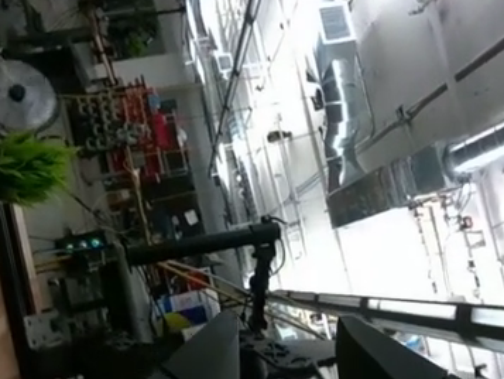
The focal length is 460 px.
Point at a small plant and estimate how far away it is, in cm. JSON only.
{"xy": [24, 160], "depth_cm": 58.9}
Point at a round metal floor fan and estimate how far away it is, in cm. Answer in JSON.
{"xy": [24, 108], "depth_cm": 302.5}
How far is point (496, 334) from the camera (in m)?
2.001
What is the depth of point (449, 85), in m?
2.433
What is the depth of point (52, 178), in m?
0.607
